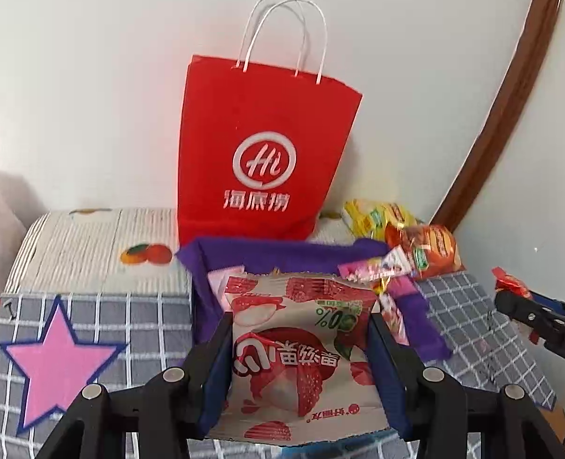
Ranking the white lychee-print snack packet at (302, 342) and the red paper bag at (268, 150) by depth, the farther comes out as the red paper bag.
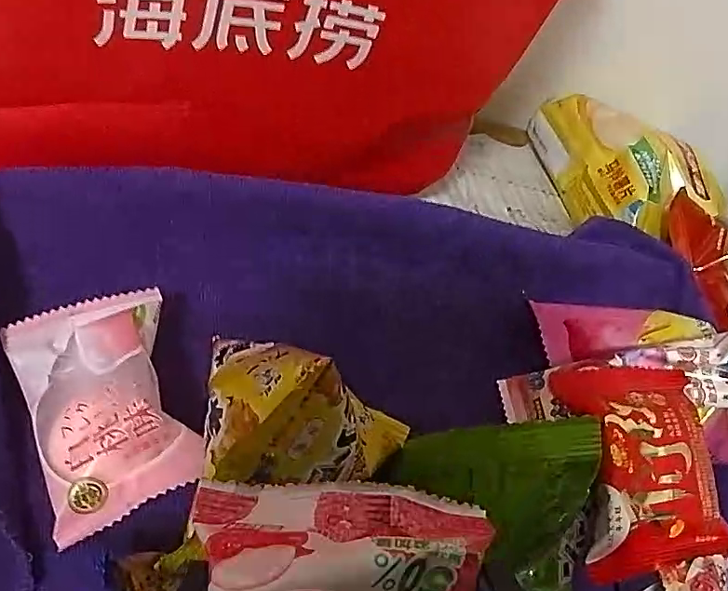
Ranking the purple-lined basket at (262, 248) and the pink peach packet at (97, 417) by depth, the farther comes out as the purple-lined basket.
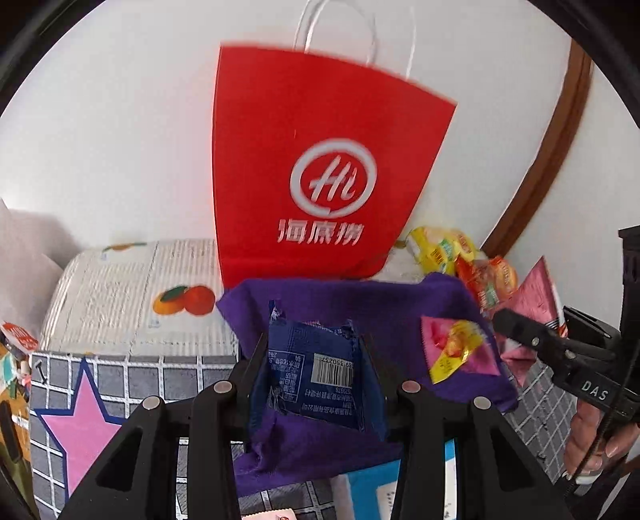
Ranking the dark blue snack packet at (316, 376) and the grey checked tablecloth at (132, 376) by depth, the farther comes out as the grey checked tablecloth.
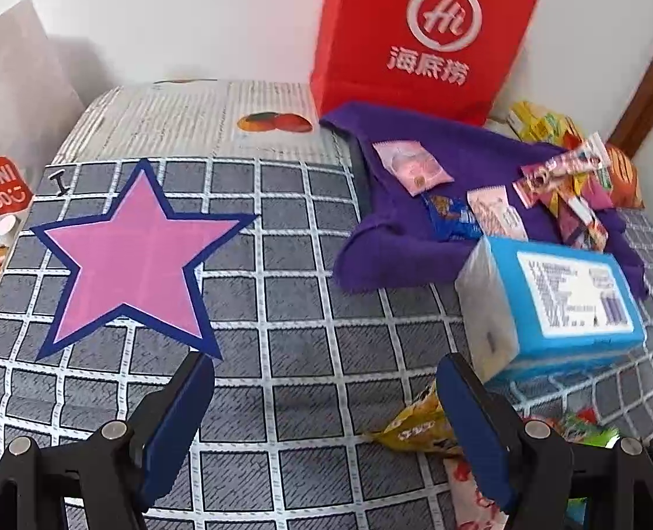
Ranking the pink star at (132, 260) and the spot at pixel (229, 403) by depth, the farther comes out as the pink star at (132, 260).
